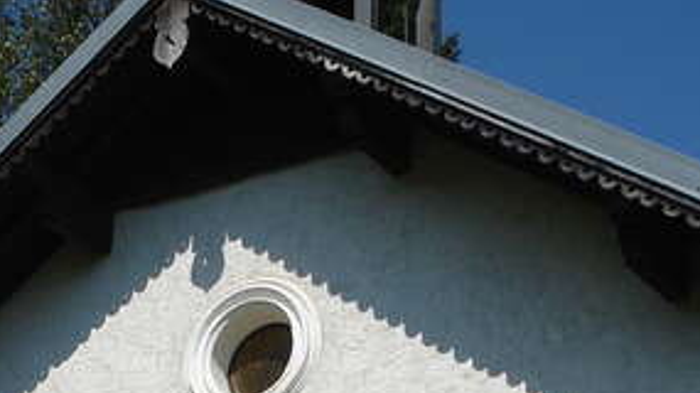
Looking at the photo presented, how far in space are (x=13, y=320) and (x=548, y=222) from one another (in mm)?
4156

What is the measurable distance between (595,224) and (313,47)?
6.36 ft

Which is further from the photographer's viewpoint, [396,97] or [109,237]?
[109,237]

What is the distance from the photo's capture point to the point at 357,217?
11.8 metres

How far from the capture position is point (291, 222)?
12.1 m

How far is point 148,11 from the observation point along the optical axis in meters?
12.1

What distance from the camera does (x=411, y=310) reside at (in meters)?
11.3

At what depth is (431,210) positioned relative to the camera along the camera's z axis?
11477mm

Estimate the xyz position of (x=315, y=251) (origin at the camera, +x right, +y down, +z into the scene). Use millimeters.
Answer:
(-214, 344, 11851)

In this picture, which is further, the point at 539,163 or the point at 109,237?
the point at 109,237

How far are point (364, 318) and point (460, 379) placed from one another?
0.84 m

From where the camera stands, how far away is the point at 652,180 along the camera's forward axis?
9.58 metres

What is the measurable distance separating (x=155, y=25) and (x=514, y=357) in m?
3.23

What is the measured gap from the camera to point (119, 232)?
12912mm

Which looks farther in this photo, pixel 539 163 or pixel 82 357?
pixel 82 357

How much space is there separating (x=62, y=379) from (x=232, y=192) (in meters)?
1.71

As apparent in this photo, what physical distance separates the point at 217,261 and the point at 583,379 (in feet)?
9.41

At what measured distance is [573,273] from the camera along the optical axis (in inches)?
423

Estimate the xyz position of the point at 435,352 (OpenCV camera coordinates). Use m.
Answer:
(0.50, 0.91, 11.05)

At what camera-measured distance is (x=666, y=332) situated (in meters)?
10.3

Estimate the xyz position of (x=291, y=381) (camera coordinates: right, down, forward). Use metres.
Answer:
(-0.36, 1.13, 11.50)
